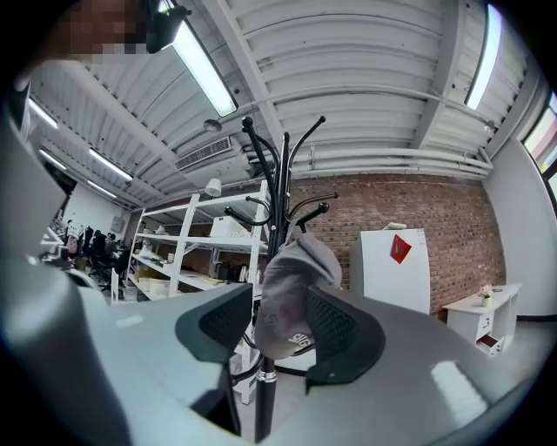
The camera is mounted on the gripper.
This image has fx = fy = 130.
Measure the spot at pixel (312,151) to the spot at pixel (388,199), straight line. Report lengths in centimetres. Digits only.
115.1
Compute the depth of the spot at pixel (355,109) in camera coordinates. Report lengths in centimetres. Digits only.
111.3
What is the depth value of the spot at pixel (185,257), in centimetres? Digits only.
199.3
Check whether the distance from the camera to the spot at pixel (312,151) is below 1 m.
No.
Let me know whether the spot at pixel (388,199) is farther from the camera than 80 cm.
Yes.
